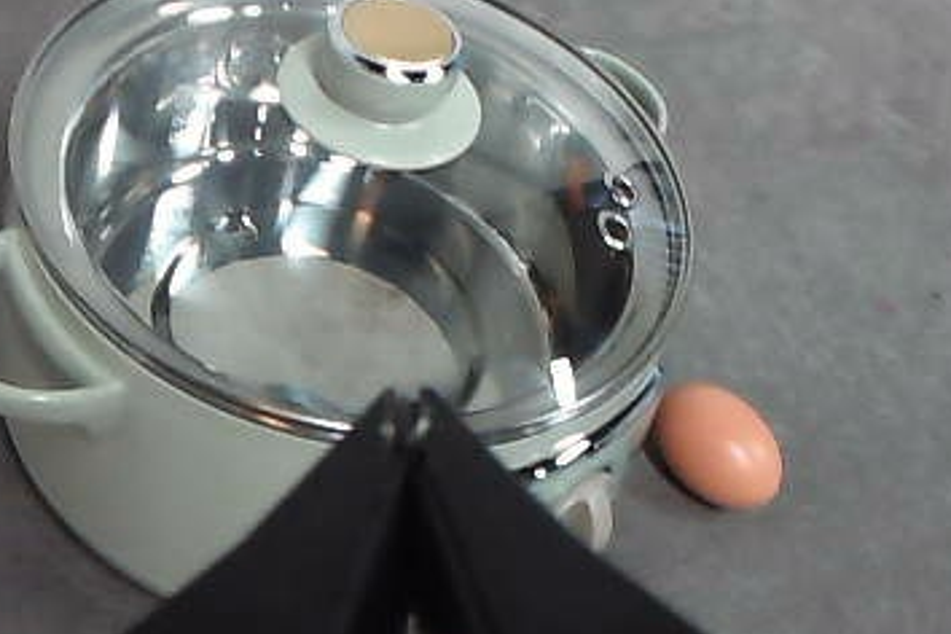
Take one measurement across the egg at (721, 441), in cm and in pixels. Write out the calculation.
Physical size ≈ 4.3 cm
Opposite edges: (681, 482), (753, 410)
Size in the image = √((753 - 681)² + (482 - 410)²) = 102 px
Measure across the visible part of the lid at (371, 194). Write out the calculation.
Physical size ≈ 23.8 cm
Opposite edges: (16, 189), (682, 200)
Size in the image = √((682 - 16)² + (200 - 189)²) = 666 px
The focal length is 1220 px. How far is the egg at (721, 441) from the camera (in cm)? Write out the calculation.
Depth = focal length × physical size / size in the image = 1220 × 4.3 / 102 = 51.4 cm
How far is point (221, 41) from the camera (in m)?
0.478
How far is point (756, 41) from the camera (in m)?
0.795
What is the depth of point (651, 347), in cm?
40.2
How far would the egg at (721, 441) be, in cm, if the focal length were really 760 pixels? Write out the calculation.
Depth = focal length × physical size / size in the image = 760 × 4.3 / 102 = 32.0 cm
